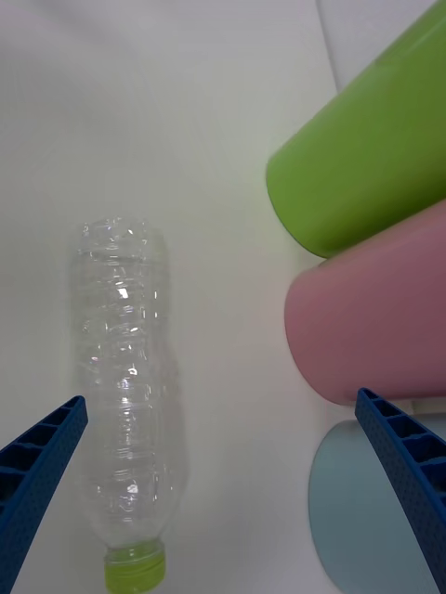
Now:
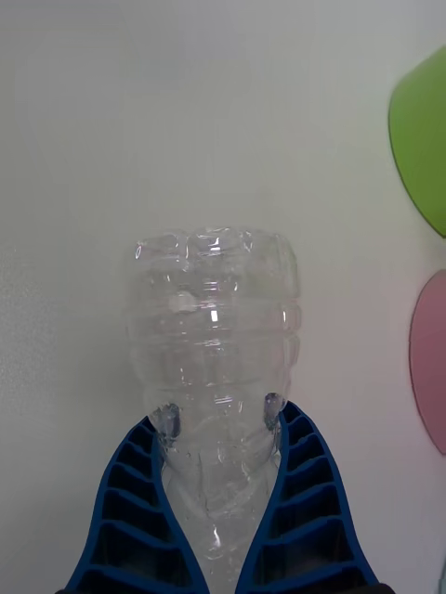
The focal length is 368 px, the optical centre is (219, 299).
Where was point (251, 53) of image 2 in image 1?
[172, 138]
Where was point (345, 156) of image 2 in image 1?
[235, 199]
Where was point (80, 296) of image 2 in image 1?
[72, 268]
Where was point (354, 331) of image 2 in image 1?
[244, 304]
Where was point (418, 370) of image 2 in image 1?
[289, 330]
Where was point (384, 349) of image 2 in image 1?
[265, 316]
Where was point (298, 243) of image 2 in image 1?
[205, 248]
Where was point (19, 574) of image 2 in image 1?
[39, 416]
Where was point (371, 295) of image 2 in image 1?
[255, 283]
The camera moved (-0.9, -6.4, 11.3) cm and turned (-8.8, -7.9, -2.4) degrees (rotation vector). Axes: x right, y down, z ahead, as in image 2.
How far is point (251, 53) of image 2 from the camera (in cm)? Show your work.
Same point in image 1: (172, 138)
Lens distortion: too large to triangulate
Depth by eye ~ 21.2 cm
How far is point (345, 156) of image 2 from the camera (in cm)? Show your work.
Same point in image 1: (235, 199)
Lens distortion: small
Without the rotation = (235, 199) rotated by (8.8, 7.9, 2.4) degrees = (295, 135)
Shift in x = 295 - 345 = -50 px
Pixels from centre = 295 - 219 = 76 px
Depth = (focal length * move right - pixels from centre * move ahead) / shift = (368 * (-0.9) - 76 * 11.3) / (-50) = (-331.2 - 858.8) / (-50) = -1190 / (-50) = 23.8 cm
